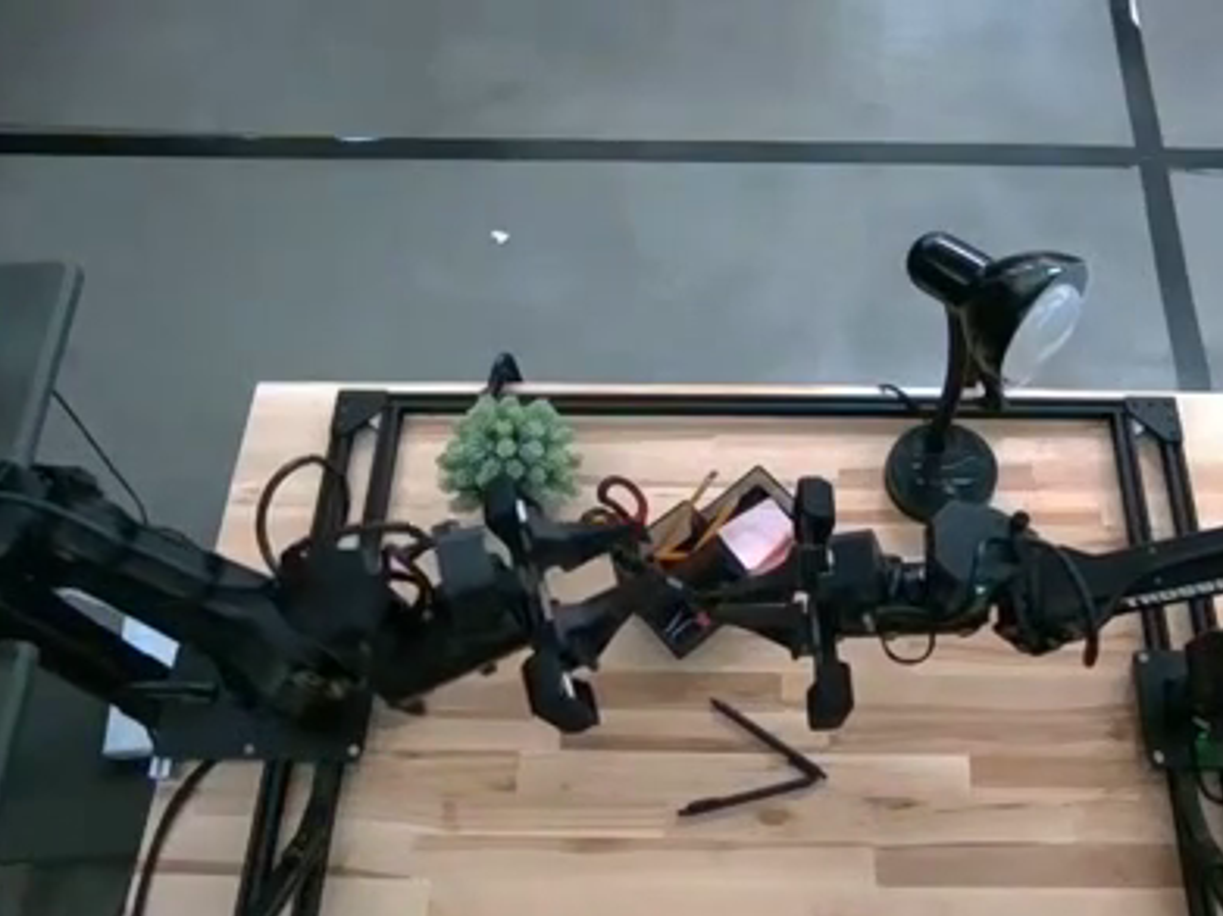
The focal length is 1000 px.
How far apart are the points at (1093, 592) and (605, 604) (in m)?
0.353
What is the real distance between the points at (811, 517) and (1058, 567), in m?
0.187
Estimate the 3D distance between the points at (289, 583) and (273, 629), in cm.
8.5
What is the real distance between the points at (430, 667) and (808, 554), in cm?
28.3
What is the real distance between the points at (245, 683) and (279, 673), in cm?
2.9
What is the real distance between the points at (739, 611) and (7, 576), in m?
0.510
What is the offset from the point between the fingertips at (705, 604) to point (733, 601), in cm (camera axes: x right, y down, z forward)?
2.1, -0.2, 0.8
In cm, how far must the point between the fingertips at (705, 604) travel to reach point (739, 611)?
2.8
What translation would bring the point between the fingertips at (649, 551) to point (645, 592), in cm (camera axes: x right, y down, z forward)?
-0.1, 2.7, -0.9
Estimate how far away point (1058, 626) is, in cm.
73.7
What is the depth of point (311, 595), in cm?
60.8
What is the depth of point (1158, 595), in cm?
71.0
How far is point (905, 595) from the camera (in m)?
0.734
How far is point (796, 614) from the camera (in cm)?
72.3
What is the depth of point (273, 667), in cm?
88.3
